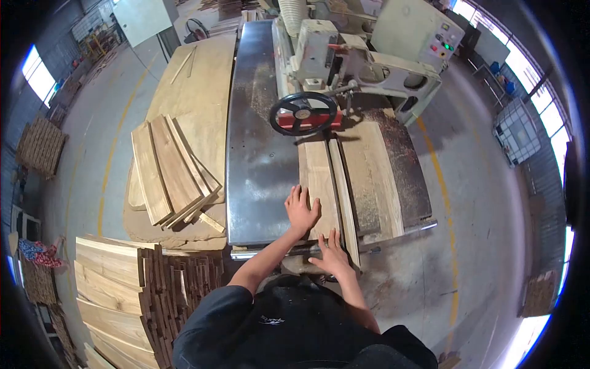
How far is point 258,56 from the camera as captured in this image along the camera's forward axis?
968 mm

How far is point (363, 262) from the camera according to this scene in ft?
4.698

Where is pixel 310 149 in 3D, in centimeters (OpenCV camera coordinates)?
(7.4, -14.1, 73.3)

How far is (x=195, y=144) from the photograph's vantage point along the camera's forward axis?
0.776m

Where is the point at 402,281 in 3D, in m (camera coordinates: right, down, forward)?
(1.029, 0.891, 1.364)

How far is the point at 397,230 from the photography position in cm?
65.6

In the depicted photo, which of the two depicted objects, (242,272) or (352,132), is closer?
(242,272)

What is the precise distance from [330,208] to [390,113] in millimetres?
640

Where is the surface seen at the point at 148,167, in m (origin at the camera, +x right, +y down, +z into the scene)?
(-0.598, -0.072, 0.620)

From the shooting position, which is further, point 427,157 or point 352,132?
point 427,157

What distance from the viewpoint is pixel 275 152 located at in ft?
2.467

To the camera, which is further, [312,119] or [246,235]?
[312,119]

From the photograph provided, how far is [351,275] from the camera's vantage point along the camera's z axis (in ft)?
1.537

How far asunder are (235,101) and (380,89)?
69.5 cm

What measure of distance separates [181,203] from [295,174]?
447 mm

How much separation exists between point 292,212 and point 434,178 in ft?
6.767

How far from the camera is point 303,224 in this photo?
2.022 ft

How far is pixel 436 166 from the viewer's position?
1792 mm

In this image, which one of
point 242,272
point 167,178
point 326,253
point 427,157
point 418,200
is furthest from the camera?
point 427,157

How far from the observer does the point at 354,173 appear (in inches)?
29.41

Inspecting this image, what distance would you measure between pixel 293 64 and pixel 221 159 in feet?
1.571

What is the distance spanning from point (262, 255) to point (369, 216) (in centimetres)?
44.9

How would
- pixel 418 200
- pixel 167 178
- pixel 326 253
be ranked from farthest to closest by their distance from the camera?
pixel 418 200, pixel 167 178, pixel 326 253
